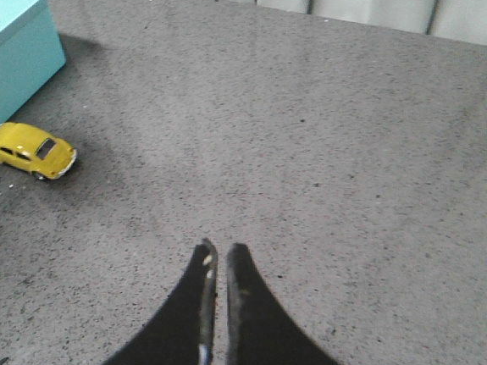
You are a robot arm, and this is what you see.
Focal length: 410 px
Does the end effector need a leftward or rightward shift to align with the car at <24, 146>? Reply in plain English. Horizontally, the car at <24, 146> is offset from the gripper to the left.
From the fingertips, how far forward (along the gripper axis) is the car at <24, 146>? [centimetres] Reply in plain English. The fingertips would come level with the car at <24, 146> after a forward move of 31.9 cm.
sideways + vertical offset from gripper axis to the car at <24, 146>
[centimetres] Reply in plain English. To center the car at <24, 146> on the tool axis, the gripper moves 19.9 cm left and 6.9 cm down.
